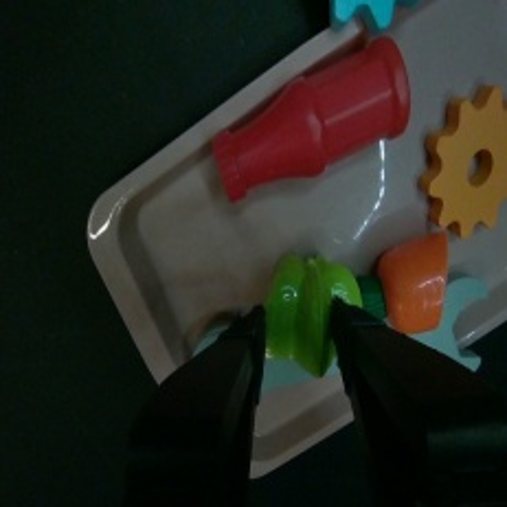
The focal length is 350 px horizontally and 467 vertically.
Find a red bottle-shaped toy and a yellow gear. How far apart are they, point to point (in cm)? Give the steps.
Red bottle-shaped toy: at (321, 117), depth ≈ 13.1 cm
Yellow gear: at (477, 156), depth ≈ 17.4 cm
Gap in the image plane ≈ 8.4 cm
Depth gap = 17.4 − 13.1 = 4.3 cm
Distance = √(gap in the image plane² + depth gap²) = √(8.4² + 4.3²) = 9.4 cm
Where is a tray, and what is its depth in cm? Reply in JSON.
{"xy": [167, 242], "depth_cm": 16.3}
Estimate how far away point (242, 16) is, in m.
0.141
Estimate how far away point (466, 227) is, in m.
0.176
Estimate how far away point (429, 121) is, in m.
0.167
